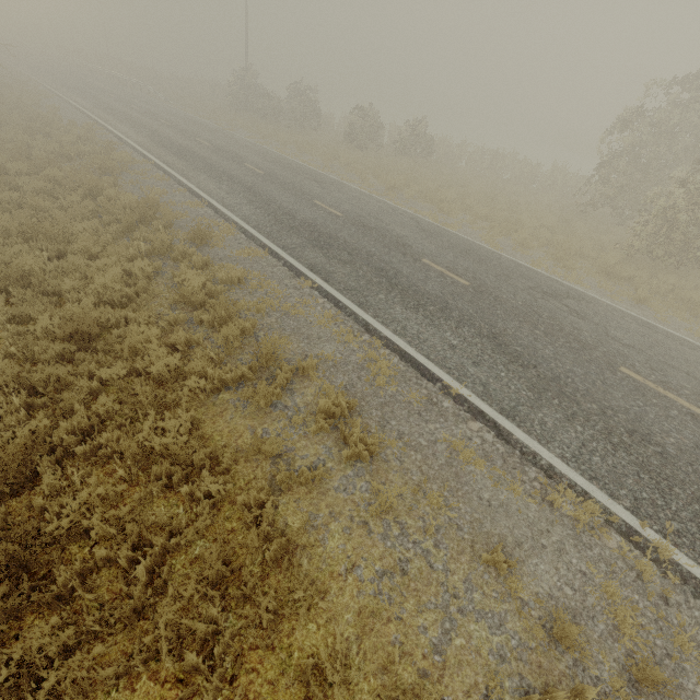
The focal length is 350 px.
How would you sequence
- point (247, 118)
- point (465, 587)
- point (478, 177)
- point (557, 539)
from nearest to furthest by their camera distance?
point (465, 587)
point (557, 539)
point (478, 177)
point (247, 118)

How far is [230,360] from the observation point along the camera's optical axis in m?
6.26

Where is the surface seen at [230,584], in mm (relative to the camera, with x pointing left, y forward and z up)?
(1381, 4035, -2705)

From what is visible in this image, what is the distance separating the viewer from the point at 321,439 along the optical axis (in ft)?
18.2

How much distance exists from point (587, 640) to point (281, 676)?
3.36 meters

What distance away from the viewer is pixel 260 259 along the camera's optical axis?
32.9 feet

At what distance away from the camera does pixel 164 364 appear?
589 cm

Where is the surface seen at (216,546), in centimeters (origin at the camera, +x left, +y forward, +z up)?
(145, 378, -212)

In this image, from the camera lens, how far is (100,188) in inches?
468

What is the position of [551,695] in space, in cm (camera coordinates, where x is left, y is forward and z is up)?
(-190, 329, -325)

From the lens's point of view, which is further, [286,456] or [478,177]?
[478,177]

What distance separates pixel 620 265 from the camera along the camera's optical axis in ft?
40.4

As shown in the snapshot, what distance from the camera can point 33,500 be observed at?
14.6 ft

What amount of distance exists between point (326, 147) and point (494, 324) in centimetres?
2236

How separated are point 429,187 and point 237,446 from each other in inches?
694

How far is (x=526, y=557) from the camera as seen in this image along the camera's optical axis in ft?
14.9

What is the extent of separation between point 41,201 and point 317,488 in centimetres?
1201

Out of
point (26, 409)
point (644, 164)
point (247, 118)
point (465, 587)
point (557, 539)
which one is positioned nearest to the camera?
point (465, 587)

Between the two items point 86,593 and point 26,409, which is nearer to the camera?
point 86,593

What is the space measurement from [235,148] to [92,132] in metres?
7.51

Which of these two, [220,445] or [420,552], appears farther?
[220,445]
